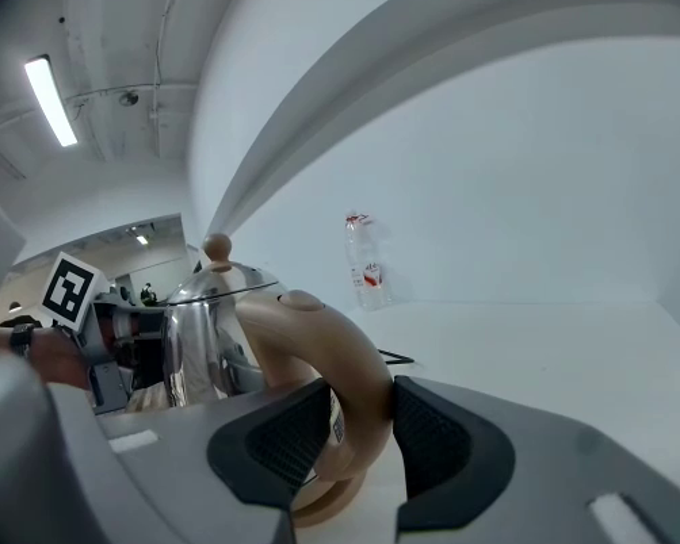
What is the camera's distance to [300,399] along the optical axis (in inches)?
2.93

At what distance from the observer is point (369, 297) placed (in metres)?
0.614

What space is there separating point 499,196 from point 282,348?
0.482m

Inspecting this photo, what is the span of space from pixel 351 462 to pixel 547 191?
0.512 m

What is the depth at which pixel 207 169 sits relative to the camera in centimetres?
126.2

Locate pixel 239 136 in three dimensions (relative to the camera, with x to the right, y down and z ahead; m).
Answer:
(-0.455, -0.595, 0.781)

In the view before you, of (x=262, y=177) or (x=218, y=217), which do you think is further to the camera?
(x=218, y=217)

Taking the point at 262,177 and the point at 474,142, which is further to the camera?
the point at 262,177

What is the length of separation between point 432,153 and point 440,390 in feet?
1.693

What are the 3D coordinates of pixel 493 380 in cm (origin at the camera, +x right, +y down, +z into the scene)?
(23.6, 17.1, 24.0)

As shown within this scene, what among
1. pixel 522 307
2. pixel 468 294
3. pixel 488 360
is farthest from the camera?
pixel 468 294

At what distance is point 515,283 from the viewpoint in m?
0.361

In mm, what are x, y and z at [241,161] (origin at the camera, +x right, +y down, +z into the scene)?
(-439, -483, 816)

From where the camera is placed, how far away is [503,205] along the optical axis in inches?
13.47

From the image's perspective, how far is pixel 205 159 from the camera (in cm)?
126.5

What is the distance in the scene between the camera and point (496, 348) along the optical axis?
295mm

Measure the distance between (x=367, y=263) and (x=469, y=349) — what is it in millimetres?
361

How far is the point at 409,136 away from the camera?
446mm

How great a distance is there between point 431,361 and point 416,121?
0.554 meters

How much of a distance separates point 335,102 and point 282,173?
1.373ft

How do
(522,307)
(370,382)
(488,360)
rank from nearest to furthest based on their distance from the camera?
1. (370,382)
2. (488,360)
3. (522,307)

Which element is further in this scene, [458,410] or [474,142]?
[474,142]

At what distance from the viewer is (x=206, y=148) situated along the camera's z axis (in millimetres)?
1201
